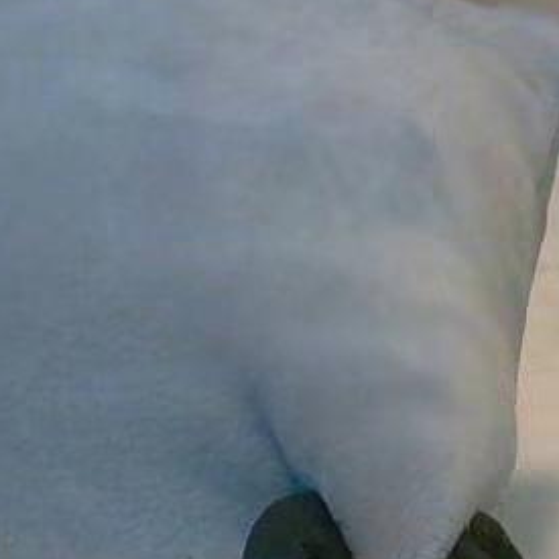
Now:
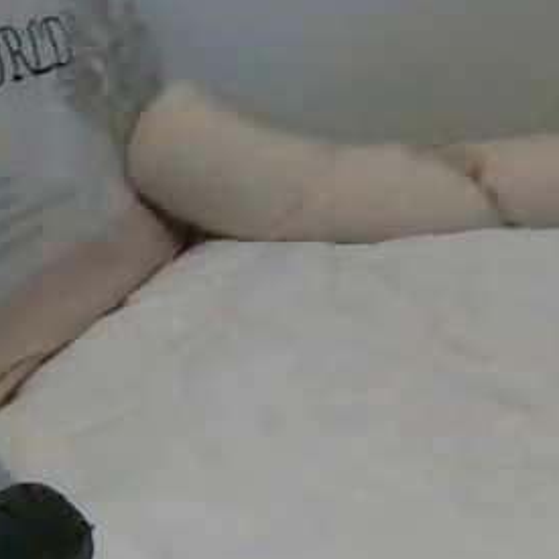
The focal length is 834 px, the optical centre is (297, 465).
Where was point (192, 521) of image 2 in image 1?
out of view
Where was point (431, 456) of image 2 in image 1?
out of view
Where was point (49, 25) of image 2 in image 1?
out of view
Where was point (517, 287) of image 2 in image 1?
out of view
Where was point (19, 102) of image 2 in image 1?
out of view
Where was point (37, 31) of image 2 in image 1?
out of view
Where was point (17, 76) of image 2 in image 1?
out of view
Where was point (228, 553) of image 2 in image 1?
out of view
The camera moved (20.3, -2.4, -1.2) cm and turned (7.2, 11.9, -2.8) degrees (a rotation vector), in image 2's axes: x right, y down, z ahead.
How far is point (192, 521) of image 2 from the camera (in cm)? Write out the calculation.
In image 1: out of view, so can't triangulate
Depth by eye: about 52.7 cm
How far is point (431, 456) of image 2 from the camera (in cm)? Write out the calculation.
In image 1: out of view, so can't triangulate
Depth by eye: about 57.1 cm
